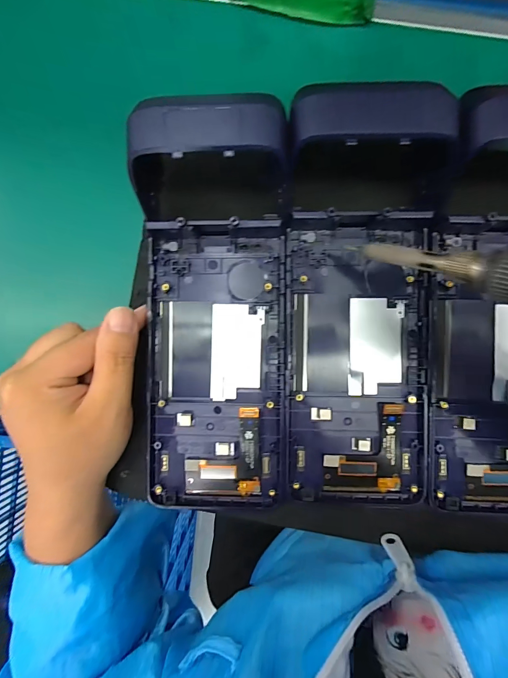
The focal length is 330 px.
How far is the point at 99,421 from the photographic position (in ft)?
0.539

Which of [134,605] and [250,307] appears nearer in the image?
[250,307]

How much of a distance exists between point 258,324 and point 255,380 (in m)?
0.033

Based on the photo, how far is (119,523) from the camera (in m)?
0.206

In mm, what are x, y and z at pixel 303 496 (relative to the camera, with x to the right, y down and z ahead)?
(28, 89, 187)

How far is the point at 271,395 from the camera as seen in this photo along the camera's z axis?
0.632ft

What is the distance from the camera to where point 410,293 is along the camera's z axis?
0.191m

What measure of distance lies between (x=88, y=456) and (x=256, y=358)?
0.102 meters

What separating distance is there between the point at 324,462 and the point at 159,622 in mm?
189

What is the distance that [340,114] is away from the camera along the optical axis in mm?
154

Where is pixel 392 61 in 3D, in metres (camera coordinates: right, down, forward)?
(0.094, -0.188, 0.224)

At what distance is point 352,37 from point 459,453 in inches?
10.82

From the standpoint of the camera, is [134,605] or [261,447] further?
[134,605]

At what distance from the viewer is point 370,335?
19.4 cm

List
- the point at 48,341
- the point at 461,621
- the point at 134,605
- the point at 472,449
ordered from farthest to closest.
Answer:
the point at 134,605
the point at 472,449
the point at 48,341
the point at 461,621

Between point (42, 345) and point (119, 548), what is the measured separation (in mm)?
133

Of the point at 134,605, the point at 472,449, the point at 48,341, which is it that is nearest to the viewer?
the point at 48,341

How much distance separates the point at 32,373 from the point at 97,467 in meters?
0.059

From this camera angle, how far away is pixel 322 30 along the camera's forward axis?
22.0 centimetres

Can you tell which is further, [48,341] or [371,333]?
[371,333]

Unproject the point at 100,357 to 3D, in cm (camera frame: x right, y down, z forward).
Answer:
(-7.8, 0.9, 16.7)

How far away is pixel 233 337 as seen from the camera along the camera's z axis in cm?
19.5

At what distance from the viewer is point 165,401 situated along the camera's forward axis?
0.637ft
